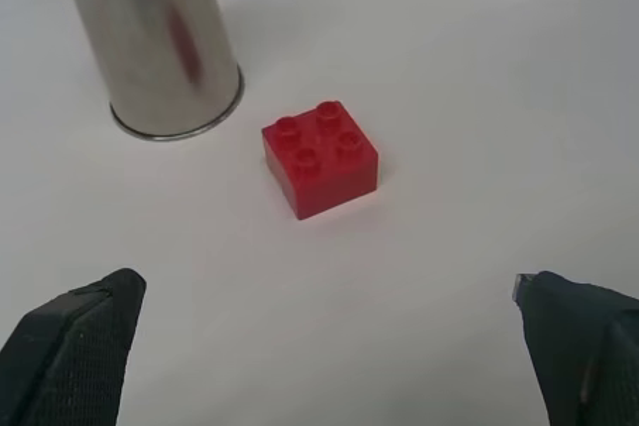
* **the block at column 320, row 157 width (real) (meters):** 0.034
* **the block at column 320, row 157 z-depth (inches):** 7.3
